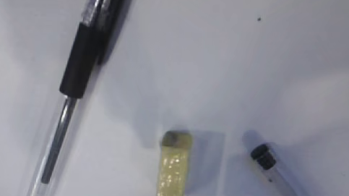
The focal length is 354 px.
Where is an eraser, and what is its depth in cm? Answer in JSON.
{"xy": [173, 174], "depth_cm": 14.4}
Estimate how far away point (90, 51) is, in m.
0.144
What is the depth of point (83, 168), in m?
0.170
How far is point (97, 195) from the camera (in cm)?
17.4
